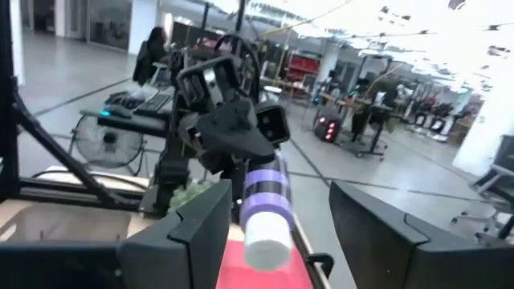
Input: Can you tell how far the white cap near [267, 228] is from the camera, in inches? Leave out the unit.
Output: 5.7
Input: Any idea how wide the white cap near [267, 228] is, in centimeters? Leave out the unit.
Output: 2.5
